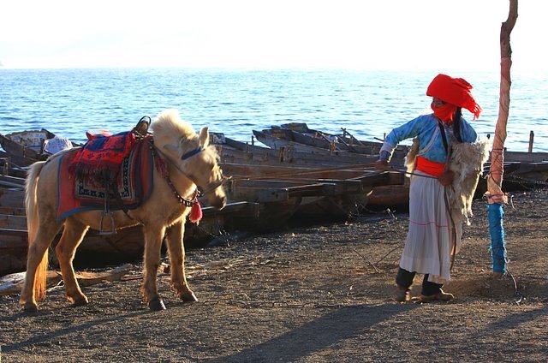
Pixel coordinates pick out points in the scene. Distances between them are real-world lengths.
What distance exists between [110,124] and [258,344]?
4641cm

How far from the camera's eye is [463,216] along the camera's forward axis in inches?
294

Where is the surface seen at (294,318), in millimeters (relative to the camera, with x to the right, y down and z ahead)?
(163, 1115, 6867)

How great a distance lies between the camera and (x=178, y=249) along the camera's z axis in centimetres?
788

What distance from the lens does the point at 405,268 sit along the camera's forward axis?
24.4 feet

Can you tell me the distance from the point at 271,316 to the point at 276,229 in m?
6.83

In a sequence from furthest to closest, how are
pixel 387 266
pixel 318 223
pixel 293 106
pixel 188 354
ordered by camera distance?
pixel 293 106, pixel 318 223, pixel 387 266, pixel 188 354

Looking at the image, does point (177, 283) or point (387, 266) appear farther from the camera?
point (387, 266)

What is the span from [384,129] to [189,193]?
38.9 meters

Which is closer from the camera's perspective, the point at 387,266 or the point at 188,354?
the point at 188,354

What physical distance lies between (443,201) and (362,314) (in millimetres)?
1267

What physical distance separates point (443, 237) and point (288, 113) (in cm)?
5477

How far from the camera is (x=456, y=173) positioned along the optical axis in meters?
7.34

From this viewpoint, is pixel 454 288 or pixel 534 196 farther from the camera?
pixel 534 196

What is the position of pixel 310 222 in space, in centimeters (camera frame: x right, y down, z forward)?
(63, 71, 1470)

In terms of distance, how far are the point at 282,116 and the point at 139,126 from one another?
51.7 meters

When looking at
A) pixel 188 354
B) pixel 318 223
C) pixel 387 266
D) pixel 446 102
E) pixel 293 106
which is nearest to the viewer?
pixel 188 354

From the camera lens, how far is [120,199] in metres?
7.47

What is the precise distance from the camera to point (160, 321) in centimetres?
701

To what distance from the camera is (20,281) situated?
8.75 meters

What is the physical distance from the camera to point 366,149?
68.8 feet

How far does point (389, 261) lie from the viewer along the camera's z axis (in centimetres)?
1000

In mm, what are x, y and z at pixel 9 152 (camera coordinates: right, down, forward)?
(-6157, -669, 19734)
